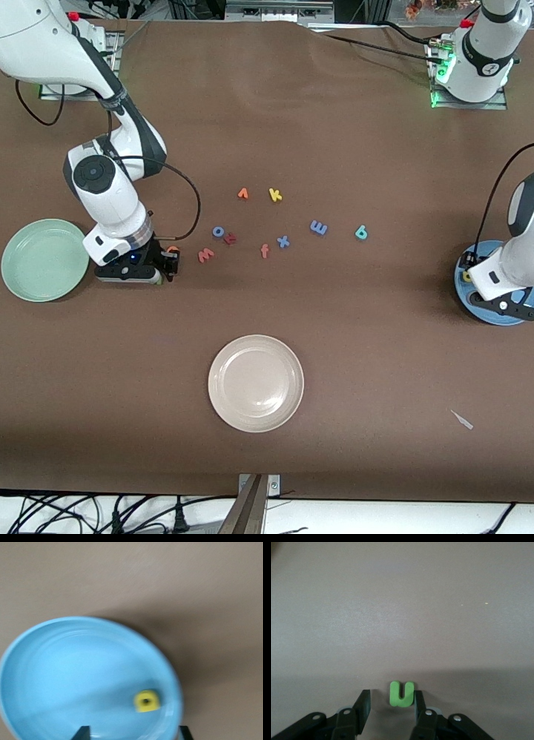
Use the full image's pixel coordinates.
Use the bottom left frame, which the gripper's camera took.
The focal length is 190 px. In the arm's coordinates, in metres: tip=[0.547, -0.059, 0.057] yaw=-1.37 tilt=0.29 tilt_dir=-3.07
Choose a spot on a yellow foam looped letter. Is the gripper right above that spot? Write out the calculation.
Yellow foam looped letter: at (147, 701)
Going straight down, the gripper lands at: (139, 698)
Offset right in the picture ≈ 0.009 m
Offset up in the picture ≈ -0.007 m
Picture right, in the arm's axes = (cos(yaw), sin(yaw)) = (cos(-1.37), sin(-1.37)) = (0.199, -0.980)
Picture up, in the arm's axes = (-sin(yaw), cos(yaw)) = (0.980, 0.199)
Move = offset right * picture right + offset up * picture up = 0.009 * (0.199, -0.980) + (-0.007) * (0.980, 0.199) = (-0.005, -0.010) m
New position = tip + move = (0.547, -0.059) + (-0.005, -0.010) = (0.542, -0.069) m
Length of the move = sqrt((-0.005)^2 + (-0.010)^2) = 0.011 m
Lined up (within 0.02 m)? 0.011 < 0.02, so yes
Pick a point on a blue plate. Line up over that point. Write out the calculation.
Blue plate: at (47, 668)
Going straight down, the gripper lands at: (139, 698)
Offset right in the picture ≈ -0.106 m
Offset up in the picture ≈ 0.033 m
Picture right, in the arm's axes = (cos(yaw), sin(yaw)) = (cos(-1.37), sin(-1.37)) = (0.199, -0.980)
Picture up, in the arm's axes = (-sin(yaw), cos(yaw)) = (0.980, 0.199)
Move = offset right * picture right + offset up * picture up = -0.106 * (0.199, -0.980) + 0.033 * (0.980, 0.199) = (0.011, 0.110) m
New position = tip + move = (0.547, -0.059) + (0.011, 0.110) = (0.558, 0.051) m
Length of the move = sqrt(0.011^2 + 0.110^2) = 0.111 m
Lined up already (within 0.02 m)? 0.111 >= 0.02, so no
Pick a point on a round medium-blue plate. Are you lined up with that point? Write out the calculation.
Round medium-blue plate: at (47, 679)
Going straight down, the gripper lands at: (139, 698)
Offset right in the picture ≈ -0.108 m
Offset up in the picture ≈ 0.020 m
Picture right, in the arm's axes = (cos(yaw), sin(yaw)) = (cos(-1.37), sin(-1.37)) = (0.199, -0.980)
Picture up, in the arm's axes = (-sin(yaw), cos(yaw)) = (0.980, 0.199)
Move = offset right * picture right + offset up * picture up = -0.108 * (0.199, -0.980) + 0.020 * (0.980, 0.199) = (-0.002, 0.110) m
New position = tip + move = (0.547, -0.059) + (-0.002, 0.110) = (0.545, 0.051) m
Length of the move = sqrt((-0.002)^2 + 0.110^2) = 0.110 m
Lined up (within 0.02 m)? 0.110 >= 0.02, so no
